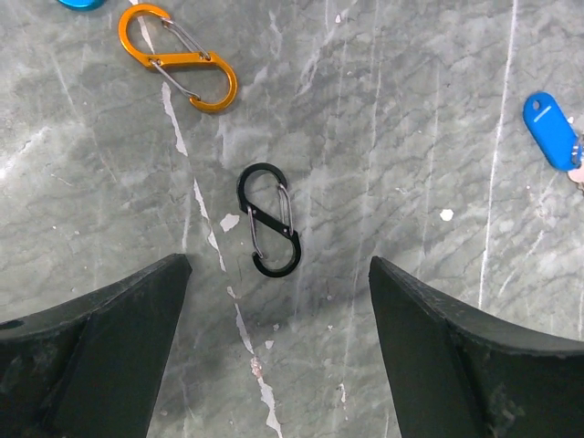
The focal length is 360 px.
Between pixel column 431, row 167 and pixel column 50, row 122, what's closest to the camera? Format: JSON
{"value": "pixel column 50, row 122"}
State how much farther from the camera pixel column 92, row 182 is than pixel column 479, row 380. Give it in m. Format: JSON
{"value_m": 0.080}
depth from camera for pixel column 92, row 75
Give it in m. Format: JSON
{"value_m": 0.139}
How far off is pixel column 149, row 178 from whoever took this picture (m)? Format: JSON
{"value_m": 0.148}
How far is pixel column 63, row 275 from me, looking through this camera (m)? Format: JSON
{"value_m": 0.142}
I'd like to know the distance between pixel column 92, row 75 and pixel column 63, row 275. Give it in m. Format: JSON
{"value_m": 0.080}
